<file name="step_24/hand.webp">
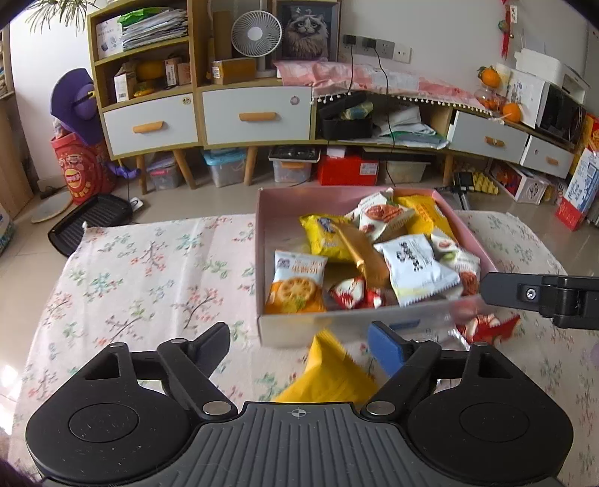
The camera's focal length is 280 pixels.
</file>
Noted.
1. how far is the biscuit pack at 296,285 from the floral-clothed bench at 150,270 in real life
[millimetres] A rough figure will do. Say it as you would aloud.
one hundred eighty-six millimetres
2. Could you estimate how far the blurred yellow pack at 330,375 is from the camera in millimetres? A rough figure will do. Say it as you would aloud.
one hundred seventy-six millimetres
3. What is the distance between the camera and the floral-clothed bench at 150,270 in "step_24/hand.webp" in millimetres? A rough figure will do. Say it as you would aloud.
two hundred ninety-seven millimetres
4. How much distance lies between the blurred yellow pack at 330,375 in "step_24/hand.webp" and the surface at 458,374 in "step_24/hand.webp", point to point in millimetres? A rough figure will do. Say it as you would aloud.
one hundred seven millimetres
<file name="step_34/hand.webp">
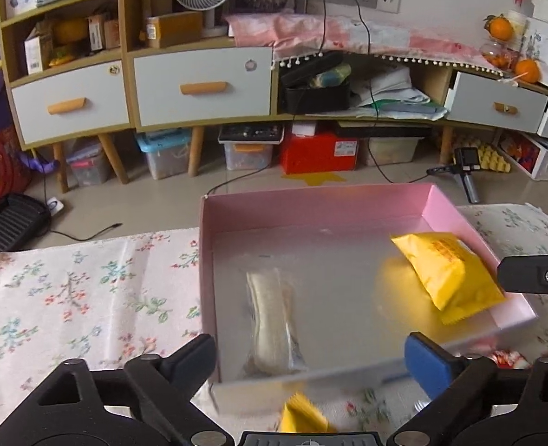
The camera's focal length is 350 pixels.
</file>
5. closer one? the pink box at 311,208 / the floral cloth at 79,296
the floral cloth
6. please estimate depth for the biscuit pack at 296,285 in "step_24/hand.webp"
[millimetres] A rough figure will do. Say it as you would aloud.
two hundred thirty-one millimetres
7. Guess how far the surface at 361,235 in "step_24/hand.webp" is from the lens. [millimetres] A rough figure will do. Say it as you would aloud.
two hundred ninety-nine millimetres
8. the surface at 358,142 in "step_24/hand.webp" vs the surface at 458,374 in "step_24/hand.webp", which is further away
the surface at 358,142 in "step_24/hand.webp"
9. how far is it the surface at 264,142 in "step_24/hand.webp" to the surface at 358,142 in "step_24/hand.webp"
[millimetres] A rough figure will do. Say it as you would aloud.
three hundred thirty-four millimetres
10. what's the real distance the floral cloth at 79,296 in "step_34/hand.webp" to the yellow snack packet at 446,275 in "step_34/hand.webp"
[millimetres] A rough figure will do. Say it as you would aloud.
three hundred twenty-three millimetres
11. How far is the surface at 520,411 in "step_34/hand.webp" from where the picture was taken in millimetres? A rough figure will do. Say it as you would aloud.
fifty-four millimetres
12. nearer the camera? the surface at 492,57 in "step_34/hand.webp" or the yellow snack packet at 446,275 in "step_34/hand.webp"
the yellow snack packet at 446,275 in "step_34/hand.webp"
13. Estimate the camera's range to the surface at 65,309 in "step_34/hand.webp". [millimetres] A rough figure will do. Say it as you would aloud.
two hundred seventy-one millimetres
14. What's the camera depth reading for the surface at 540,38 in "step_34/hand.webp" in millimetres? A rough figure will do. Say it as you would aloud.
nine hundred nine millimetres
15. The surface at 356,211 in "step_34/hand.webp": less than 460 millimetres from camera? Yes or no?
yes
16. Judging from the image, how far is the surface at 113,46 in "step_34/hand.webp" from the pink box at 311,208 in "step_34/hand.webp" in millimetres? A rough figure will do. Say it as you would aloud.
eight hundred seventy-one millimetres
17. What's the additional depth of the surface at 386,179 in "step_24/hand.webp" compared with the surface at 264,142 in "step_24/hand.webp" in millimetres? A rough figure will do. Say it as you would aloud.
one hundred seventy millimetres
